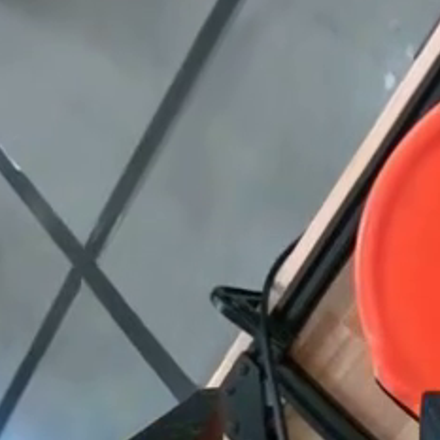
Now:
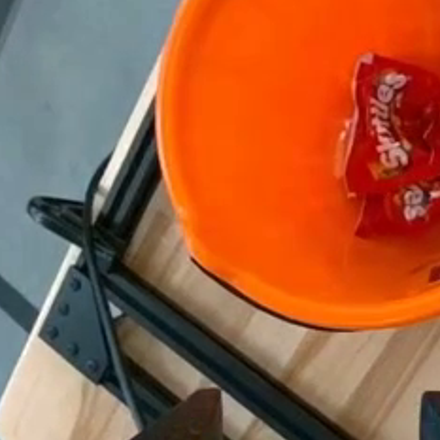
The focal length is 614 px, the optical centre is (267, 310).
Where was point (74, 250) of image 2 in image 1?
[245, 337]
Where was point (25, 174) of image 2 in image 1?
[182, 238]
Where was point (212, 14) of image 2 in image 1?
[415, 166]
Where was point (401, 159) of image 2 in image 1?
out of view
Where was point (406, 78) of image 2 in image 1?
out of view
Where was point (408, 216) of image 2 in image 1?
out of view
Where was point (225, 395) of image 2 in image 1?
out of view
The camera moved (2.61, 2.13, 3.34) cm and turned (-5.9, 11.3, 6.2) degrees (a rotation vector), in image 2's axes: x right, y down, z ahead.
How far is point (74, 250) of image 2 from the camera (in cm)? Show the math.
Match in image 1: (245, 337)
Lens distortion: small
Without the rotation = (245, 337) rotated by (5.9, -11.3, -6.2) degrees = (121, 282)
Parallax in x = 121 − 74 = 47 px
Pixels from centre = 121 − 267 = -146 px
Depth = (focal length × move right − pixels from centre × move ahead) / parallax = (614 × 2.61 − (-146) × 3.34) / 47 = (1602.54 − (-487.64)) / 47 = 2090.18 / 47 = 44.5 cm
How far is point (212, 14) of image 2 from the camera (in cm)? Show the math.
Match in image 1: (415, 166)
Lens distortion: small
Without the rotation = (415, 166) rotated by (5.9, -11.3, -6.2) degrees = (274, 93)
Parallax in y = 93 − 14 = 79 px
Pixels from centre = 93 − 310 = -217 px
Depth = (focal length × move down − pixels from centre × move ahead) / parallax = (614 × 2.13 − (-217) × 3.34) / 79 = (1307.82 − (-724.78)) / 79 = 2032.6 / 79 = 25.7 cm
